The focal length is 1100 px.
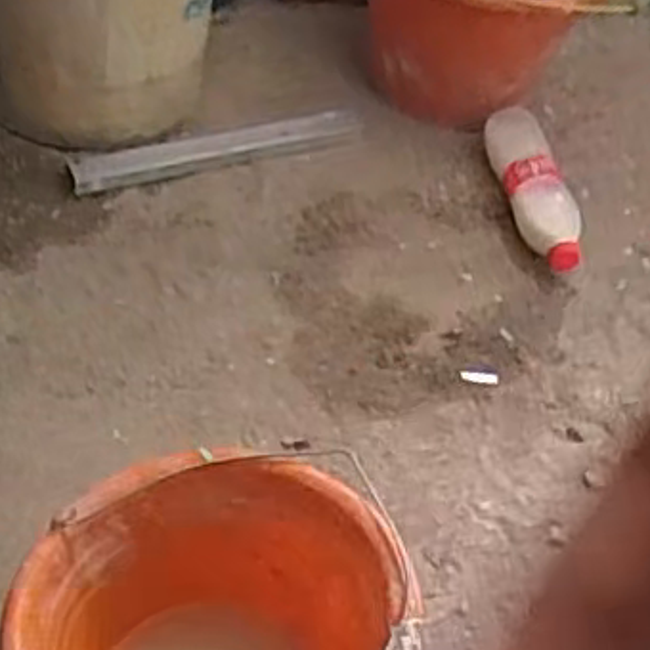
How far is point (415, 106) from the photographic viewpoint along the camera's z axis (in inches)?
57.07

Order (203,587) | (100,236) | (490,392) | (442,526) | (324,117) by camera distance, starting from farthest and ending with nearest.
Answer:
(324,117), (100,236), (490,392), (442,526), (203,587)

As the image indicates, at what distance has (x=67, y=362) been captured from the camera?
1.023 metres

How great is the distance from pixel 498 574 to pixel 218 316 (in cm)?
38.4

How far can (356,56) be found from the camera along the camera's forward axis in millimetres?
1465

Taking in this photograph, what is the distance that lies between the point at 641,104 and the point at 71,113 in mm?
744

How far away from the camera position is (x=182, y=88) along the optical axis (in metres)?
1.264

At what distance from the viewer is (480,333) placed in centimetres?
112.0

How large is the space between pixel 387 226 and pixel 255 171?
0.161 m

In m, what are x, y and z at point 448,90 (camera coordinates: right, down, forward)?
(0.148, -0.284, 1.372)

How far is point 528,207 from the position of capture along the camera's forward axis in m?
1.201

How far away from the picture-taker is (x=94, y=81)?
120.2cm

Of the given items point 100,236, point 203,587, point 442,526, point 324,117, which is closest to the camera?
point 203,587

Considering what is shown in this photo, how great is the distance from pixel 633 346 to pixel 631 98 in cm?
50.0

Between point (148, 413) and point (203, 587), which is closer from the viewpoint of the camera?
point (203, 587)

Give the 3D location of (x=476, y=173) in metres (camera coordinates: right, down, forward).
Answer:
(0.176, -0.176, 1.316)

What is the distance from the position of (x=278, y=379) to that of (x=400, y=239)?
0.851 ft

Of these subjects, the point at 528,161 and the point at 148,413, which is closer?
the point at 148,413

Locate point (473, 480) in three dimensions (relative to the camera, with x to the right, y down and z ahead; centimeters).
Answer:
(13.1, 13.9, 98.0)

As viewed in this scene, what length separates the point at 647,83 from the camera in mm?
1536

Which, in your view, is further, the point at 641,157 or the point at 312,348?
the point at 641,157

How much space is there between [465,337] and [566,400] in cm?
11.9

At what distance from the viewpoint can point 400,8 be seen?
1.312 meters
